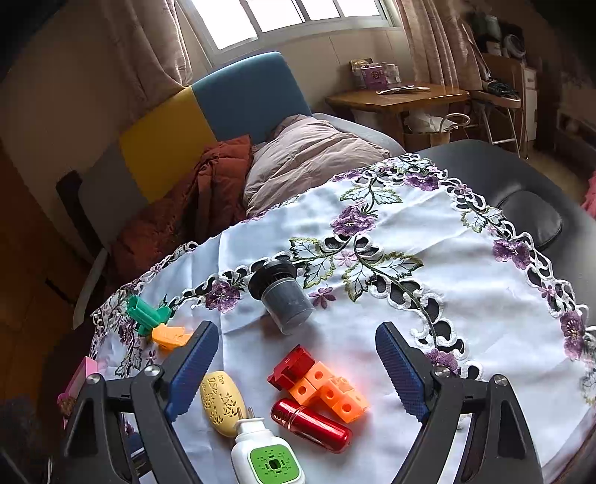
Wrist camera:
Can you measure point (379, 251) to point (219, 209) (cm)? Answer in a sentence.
As the crow flies, point (379, 251) to point (219, 209) is 43.8 cm.

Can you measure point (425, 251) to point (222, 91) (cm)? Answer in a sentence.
As the crow flies, point (425, 251) to point (222, 91) is 85.8 cm.

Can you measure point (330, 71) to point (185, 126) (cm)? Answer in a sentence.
As the crow flies, point (330, 71) to point (185, 126) is 79.2 cm.

